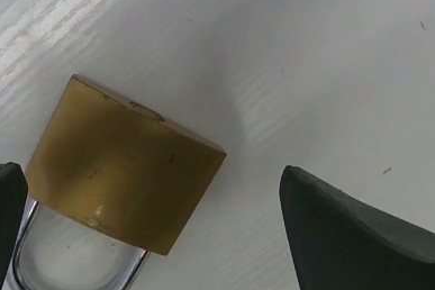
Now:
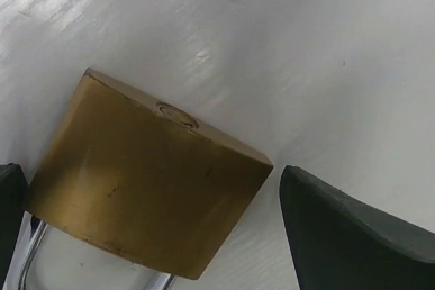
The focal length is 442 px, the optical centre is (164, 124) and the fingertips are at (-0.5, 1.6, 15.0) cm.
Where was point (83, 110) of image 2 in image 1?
[69, 105]
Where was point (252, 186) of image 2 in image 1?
[209, 171]
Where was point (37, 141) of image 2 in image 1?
[32, 136]
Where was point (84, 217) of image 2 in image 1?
[70, 196]
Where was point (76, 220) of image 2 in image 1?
[63, 199]
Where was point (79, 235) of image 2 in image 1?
[65, 212]
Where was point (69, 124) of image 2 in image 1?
[58, 120]
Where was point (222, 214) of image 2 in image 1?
[185, 196]
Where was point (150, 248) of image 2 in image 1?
[126, 225]
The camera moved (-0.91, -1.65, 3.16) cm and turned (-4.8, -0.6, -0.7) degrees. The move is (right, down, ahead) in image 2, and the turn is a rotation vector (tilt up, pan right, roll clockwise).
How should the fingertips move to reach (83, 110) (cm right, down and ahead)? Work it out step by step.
Same point in image 1: (69, 105)
Lens distortion: small
Without the rotation = (69, 105) rotated by (4.8, 0.6, 0.7) degrees = (74, 67)
Parallax in y = 67 - 110 = -43 px
Pixels from centre = 67 - 124 = -57 px
Depth = (focal length × move down - pixels from centre × move ahead) / parallax = (442 × (-1.65) - (-57) × 3.16) / (-43) = (-729.3 - (-180.12)) / (-43) = -549.18 / (-43) = 12.8 cm
Right of the camera = (x - centre x) × depth / focal length = (83 - 164) × 12.8 / 442 = -2.3 cm
Down from the camera = (y - centre y) × depth / focal length = (110 - 124) × 12.8 / 442 = -0.4 cm
From the fingertips = (right, down, depth) - fingertips = (-2.3, -0.4, 12.8) - (-0.5, 1.6, 15.0) = (-1.8, -2.0, -2.2) cm
Between the fingers? no
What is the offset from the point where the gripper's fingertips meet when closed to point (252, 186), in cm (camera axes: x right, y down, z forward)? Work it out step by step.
Same point in image 1: (209, 171)
Lens distortion: small
Without the rotation = (209, 171) rotated by (4.8, 0.6, 0.7) degrees = (213, 134)
Parallax in y = 134 - 186 = -52 px
Pixels from centre = 134 - 124 = 10 px
Depth = (focal length × move down - pixels from centre × move ahead) / parallax = (442 × (-1.65) - 10 × 3.16) / (-52) = (-729.3 - 31.6) / (-52) = -760.9 / (-52) = 14.6 cm
Right of the camera = (x - centre x) × depth / focal length = (252 - 164) × 14.6 / 442 = 2.9 cm
Down from the camera = (y - centre y) × depth / focal length = (186 - 124) × 14.6 / 442 = 2.0 cm
From the fingertips = (right, down, depth) - fingertips = (2.9, 2.0, 14.6) - (-0.5, 1.6, 15.0) = (3.4, 0.4, -0.4) cm
Between the fingers? maybe
